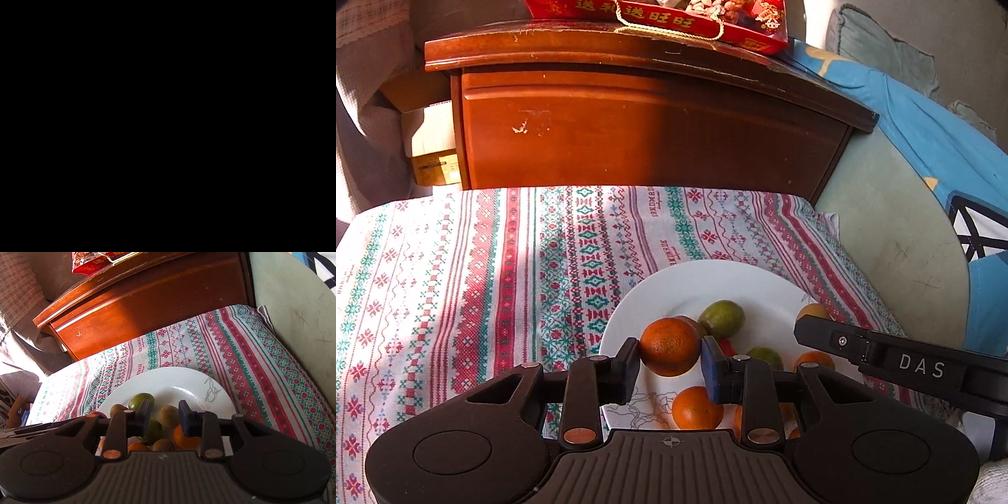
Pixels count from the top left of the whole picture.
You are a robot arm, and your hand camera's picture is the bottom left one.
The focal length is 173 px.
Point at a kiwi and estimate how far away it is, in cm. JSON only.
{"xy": [168, 415], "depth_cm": 18.8}
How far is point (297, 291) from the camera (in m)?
0.145
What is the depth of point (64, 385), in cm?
36.7
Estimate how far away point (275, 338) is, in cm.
22.4
